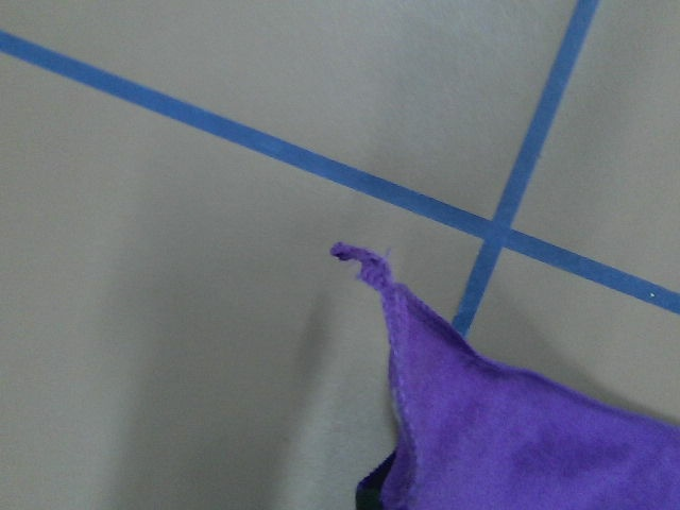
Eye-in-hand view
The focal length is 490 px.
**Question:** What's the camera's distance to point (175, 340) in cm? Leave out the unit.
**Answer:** 25.2

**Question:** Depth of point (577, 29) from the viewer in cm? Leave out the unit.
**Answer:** 24.0

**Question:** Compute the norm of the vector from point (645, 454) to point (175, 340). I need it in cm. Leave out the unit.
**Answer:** 23.8

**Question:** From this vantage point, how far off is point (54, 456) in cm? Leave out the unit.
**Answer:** 25.5

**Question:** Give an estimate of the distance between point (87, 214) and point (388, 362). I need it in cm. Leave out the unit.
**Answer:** 17.0

